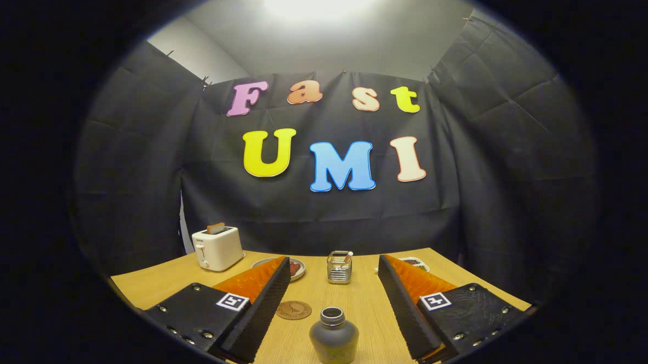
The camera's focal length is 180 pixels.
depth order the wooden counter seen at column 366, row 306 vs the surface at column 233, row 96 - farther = surface at column 233, row 96
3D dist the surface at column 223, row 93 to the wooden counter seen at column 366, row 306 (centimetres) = 169.0
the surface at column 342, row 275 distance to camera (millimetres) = 457
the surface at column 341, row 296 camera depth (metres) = 0.384
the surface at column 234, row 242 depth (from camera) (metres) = 0.655
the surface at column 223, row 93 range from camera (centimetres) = 110.8
